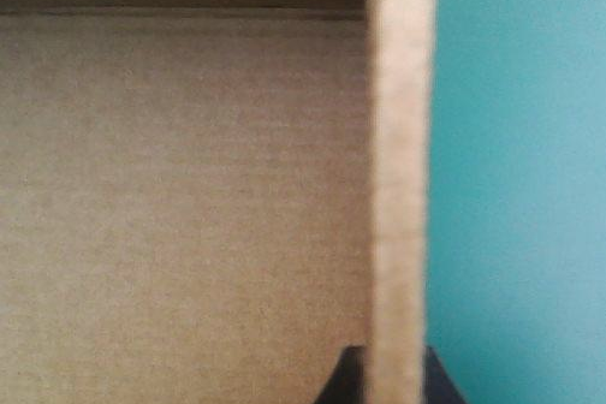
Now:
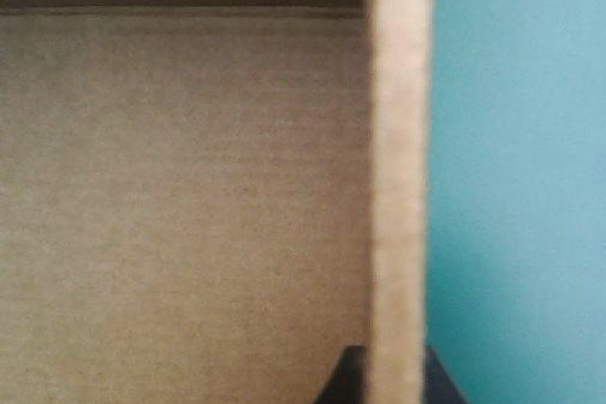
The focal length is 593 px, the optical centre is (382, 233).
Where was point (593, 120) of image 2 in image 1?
[602, 204]
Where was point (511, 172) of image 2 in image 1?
[528, 244]
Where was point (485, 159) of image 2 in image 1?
[506, 232]
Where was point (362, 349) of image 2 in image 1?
moved
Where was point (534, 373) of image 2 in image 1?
out of view
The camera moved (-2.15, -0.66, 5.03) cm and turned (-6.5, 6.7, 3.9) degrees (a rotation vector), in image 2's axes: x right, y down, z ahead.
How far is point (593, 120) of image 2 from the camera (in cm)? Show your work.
Same point in image 1: (602, 204)
Lens distortion: small
With the camera's turn undone = (602, 204) rotated by (6.5, -6.7, -3.9) degrees = (524, 126)
Disparity in x = 524 - 593 = -69 px
Pixels from centre = 524 - 382 = 142 px
Depth = (focal length · move right - pixels from centre · move ahead) / disparity = (593 · (-2.15) - 142 · 5.03) / (-69) = (-1274.95 - 714.26) / (-69) = -1989.21 / (-69) = 28.8 cm
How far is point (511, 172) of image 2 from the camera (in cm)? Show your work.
Same point in image 1: (528, 244)
Lens distortion: small
With the camera's turn undone = (528, 244) rotated by (6.5, -6.7, -3.9) degrees = (455, 170)
Disparity in x = 455 - 511 = -56 px
Pixels from centre = 455 - 382 = 73 px
Depth = (focal length · move right - pixels from centre · move ahead) / disparity = (593 · (-2.15) - 73 · 5.03) / (-56) = (-1274.95 - 367.19) / (-56) = -1642.14 / (-56) = 29.3 cm
